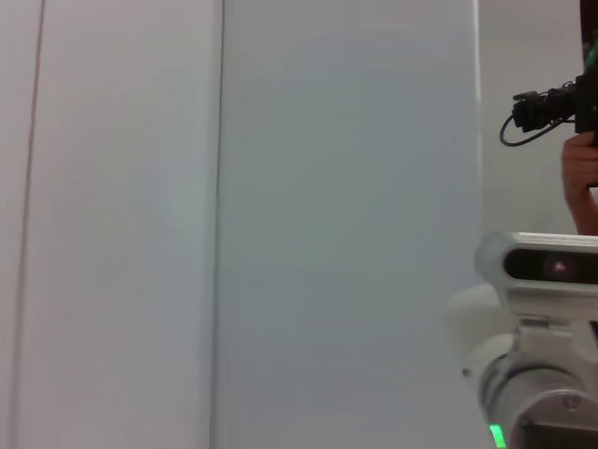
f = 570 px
[INFO] the spot at (146, 64) or the spot at (47, 377) in front: spot at (47, 377)
[INFO] viewer distance to the spot at (494, 51) (mm): 1423
[INFO] deeper of the spot at (141, 161) and the spot at (78, 62): spot at (141, 161)
[INFO] estimated depth of the spot at (341, 222) (mm): 828
[INFO] dist the spot at (423, 81) to the spot at (78, 62) (mm): 479
